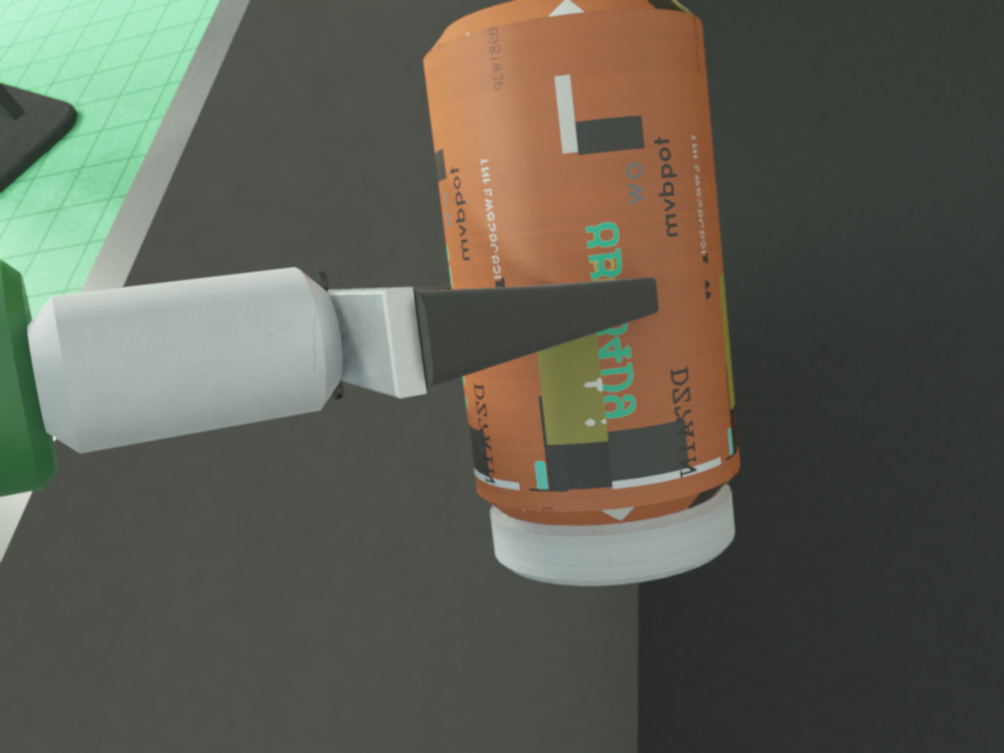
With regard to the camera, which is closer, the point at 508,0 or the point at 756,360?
the point at 508,0

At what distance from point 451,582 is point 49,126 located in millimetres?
470

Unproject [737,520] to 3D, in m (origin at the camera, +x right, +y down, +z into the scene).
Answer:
(0.321, 0.197, 1.306)

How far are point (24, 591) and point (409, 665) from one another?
300 mm

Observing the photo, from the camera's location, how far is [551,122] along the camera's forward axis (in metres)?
0.212

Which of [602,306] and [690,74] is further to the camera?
[690,74]

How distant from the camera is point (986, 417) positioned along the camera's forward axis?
1287mm

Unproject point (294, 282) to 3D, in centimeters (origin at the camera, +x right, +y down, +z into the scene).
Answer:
(-4.1, -1.9, 19.1)

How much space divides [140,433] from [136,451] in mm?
188

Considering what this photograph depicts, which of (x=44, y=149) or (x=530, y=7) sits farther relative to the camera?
(x=44, y=149)

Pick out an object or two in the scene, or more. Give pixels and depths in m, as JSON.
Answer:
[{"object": "jar", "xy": [589, 197], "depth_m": 0.213}]

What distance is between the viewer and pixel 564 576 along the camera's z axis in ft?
0.760

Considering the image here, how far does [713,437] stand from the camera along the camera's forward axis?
23.1 centimetres

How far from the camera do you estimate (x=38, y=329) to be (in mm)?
174

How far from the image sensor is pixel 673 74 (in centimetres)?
21.8

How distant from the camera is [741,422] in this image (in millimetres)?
1398

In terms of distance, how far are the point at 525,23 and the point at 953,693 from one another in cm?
111.4

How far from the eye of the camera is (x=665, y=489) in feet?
0.734
